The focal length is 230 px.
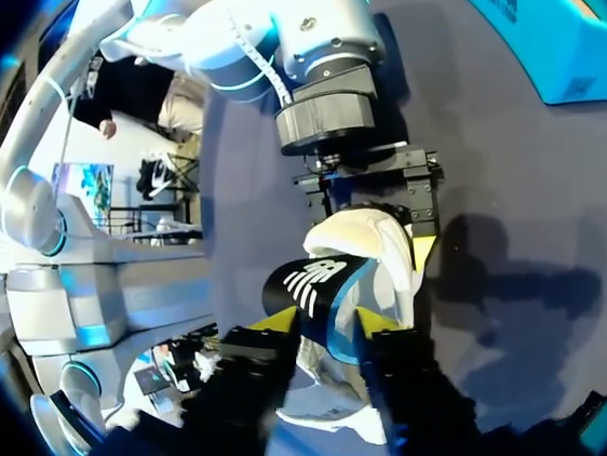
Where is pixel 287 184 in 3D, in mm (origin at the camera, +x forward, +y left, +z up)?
(325, 23, 63)

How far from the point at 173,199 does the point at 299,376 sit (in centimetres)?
270.7

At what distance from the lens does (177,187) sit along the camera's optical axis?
2.26 metres

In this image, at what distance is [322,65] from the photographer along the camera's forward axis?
0.15 metres

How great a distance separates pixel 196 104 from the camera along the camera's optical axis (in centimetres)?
94.5

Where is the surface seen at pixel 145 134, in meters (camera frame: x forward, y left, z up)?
(2.172, 2.024, 1.139)

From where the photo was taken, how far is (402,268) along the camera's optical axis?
14.8 cm

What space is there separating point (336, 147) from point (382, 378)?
13.1 cm

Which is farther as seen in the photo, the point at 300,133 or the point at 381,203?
the point at 381,203

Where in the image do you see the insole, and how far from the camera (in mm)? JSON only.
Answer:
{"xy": [319, 283], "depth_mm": 131}

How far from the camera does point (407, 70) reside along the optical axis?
205mm

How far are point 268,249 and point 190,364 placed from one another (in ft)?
7.87

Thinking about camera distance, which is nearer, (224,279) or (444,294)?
(444,294)

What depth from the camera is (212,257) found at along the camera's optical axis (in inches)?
18.53

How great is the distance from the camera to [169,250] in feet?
2.46

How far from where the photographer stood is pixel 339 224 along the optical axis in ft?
0.48

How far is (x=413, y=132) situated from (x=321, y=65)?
0.407 feet

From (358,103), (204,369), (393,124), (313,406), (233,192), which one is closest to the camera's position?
(358,103)
